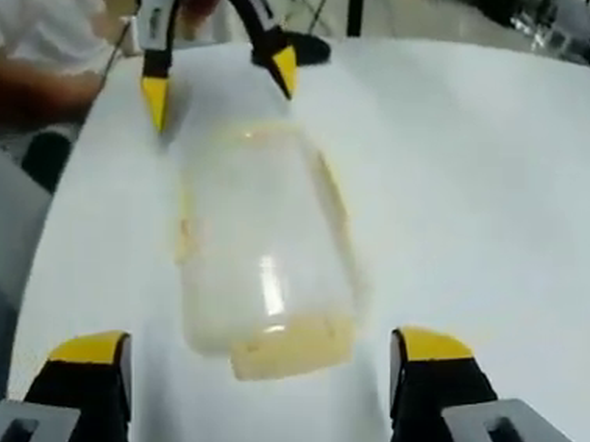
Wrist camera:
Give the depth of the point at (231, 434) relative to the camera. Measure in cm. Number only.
14.1

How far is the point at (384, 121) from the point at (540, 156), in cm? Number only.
19.3

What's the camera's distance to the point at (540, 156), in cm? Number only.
29.2

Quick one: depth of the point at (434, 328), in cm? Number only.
18.1

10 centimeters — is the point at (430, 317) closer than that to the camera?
Nope

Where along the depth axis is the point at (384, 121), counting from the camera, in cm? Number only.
30.8

